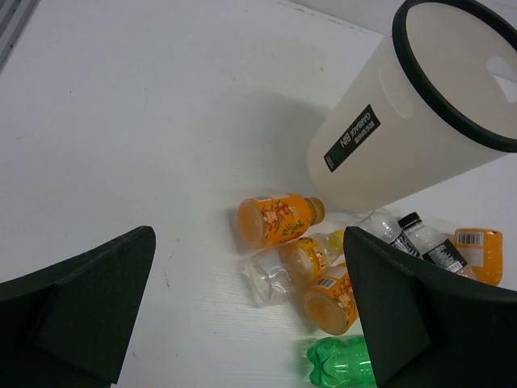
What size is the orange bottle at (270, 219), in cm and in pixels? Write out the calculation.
Actual span ≈ 12.2 cm
Endpoints: (237, 226), (324, 209)
Apparent span = √((324 − 237)² + (226 − 209)²) = 89 px
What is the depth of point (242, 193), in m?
0.447
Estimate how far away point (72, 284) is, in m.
0.087
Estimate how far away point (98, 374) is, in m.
0.101
